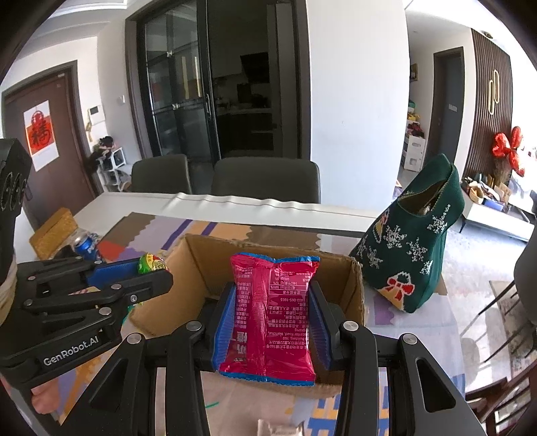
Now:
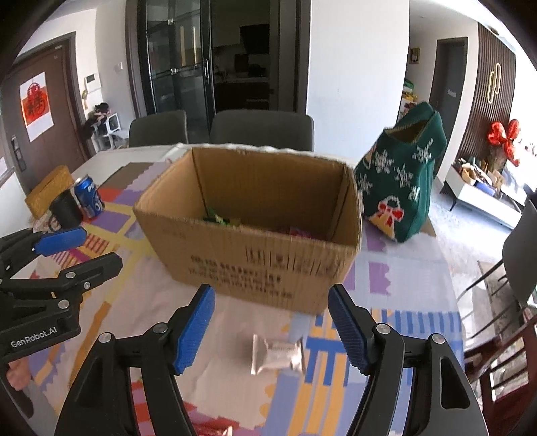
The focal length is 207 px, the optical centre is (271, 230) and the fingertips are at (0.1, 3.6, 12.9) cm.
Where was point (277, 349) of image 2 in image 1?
[280, 433]
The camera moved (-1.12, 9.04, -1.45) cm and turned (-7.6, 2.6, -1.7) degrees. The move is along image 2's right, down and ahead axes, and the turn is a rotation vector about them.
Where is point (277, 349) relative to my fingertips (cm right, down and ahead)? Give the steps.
Same point in image 1: (280, 433)
Lens distortion: too large to triangulate
Estimated depth ≈ 20.4 cm
Right of the camera ≈ 0.7 cm
Down from the camera ≈ 13.3 cm
Offset = (right, down, depth) − fingertips = (0.7, 13.3, 20.4) − (0.1, 3.6, 12.9) = (0.6, 9.7, 7.5) cm
Would the fingertips close on that exact spot? no
